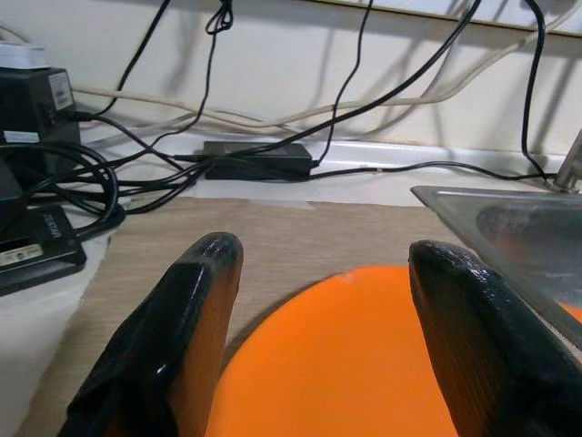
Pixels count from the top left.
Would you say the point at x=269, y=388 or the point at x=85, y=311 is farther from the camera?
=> The point at x=85, y=311
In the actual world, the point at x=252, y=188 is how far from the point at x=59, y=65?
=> 0.266 meters
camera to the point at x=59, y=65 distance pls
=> 0.426 meters
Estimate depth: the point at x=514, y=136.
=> 0.579 meters
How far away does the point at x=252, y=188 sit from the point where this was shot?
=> 0.439 meters
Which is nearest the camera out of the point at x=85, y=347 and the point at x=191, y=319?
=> The point at x=191, y=319
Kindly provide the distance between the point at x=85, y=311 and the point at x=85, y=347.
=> 0.032 meters
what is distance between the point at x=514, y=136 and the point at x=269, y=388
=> 0.574 meters
